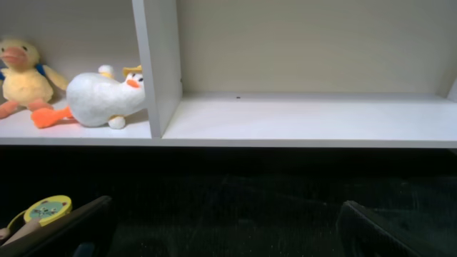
How far in front of the tool tip does the yellow duck @ (21, 78) sit along the gripper's axis, ignoring sideways offset, in inches?
11.3 inches
Sideways adjustment for the yellow duck @ (21, 78), in inches?
13.2 inches to the left
